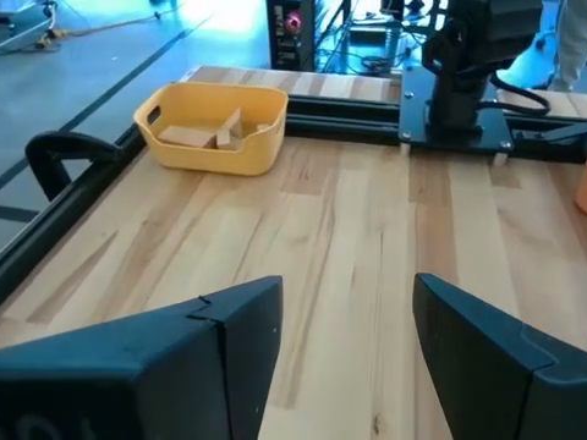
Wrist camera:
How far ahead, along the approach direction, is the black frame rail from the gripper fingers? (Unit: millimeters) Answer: 297 mm more.
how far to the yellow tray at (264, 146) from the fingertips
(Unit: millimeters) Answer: 321 mm, roughly.
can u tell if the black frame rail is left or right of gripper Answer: I'd say left.
